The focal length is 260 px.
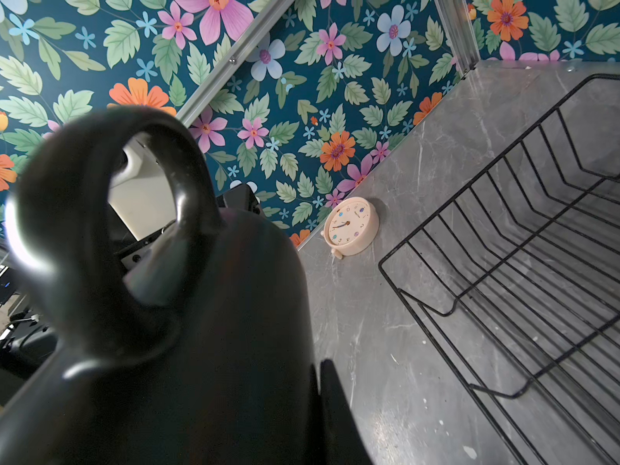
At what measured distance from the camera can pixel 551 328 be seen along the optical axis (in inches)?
12.26

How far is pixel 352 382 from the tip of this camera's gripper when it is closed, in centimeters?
38.7

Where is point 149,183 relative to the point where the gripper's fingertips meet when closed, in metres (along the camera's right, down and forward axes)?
(-0.112, -0.081, 0.088)

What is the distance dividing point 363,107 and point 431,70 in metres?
0.198

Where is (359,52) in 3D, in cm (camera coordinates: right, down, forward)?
(11.4, -38.5, 58.6)

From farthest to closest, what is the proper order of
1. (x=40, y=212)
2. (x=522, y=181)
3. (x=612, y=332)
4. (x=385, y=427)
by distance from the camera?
1. (x=522, y=181)
2. (x=385, y=427)
3. (x=612, y=332)
4. (x=40, y=212)

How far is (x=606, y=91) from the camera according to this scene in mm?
400

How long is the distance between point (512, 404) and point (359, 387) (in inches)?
7.68

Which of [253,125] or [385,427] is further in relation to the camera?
[253,125]

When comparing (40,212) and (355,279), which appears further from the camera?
(355,279)

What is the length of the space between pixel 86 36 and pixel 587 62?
880 millimetres

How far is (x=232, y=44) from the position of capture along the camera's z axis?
0.503 meters

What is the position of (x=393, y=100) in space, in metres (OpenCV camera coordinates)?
(0.217, -0.321, 0.668)

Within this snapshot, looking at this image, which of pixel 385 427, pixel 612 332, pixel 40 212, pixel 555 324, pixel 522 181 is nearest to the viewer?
pixel 40 212

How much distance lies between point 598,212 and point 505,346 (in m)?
0.201

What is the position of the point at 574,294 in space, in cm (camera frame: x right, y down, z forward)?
(31.0, 6.8, 31.2)

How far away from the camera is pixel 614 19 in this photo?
0.391 m

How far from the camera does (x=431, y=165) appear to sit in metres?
0.550

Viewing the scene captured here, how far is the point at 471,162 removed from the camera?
0.492 meters

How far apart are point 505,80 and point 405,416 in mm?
623

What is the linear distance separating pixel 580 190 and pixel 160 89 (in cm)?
70.5

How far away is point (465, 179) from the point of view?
48.4cm

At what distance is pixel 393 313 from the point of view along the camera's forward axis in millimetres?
444

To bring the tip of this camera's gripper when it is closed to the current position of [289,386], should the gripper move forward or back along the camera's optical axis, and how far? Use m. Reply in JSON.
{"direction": "back", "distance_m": 0.022}

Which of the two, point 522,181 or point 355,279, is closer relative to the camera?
point 522,181

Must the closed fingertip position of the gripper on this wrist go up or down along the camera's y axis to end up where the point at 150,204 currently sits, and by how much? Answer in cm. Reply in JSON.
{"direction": "up", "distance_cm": 6.7}

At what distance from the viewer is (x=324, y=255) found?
621 mm
